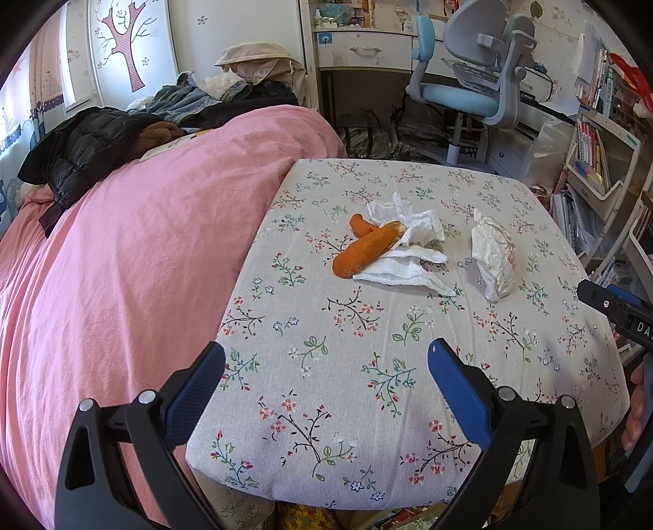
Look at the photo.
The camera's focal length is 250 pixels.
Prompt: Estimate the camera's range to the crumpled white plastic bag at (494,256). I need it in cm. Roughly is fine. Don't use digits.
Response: twenty-two centimetres

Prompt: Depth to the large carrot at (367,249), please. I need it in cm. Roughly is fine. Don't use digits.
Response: twenty-six centimetres

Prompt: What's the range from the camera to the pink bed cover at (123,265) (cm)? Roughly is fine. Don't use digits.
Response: twenty-two centimetres

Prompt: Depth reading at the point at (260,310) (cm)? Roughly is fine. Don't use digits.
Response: twenty-four centimetres

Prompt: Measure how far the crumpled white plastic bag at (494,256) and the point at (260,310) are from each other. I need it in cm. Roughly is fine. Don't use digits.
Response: twenty-four centimetres

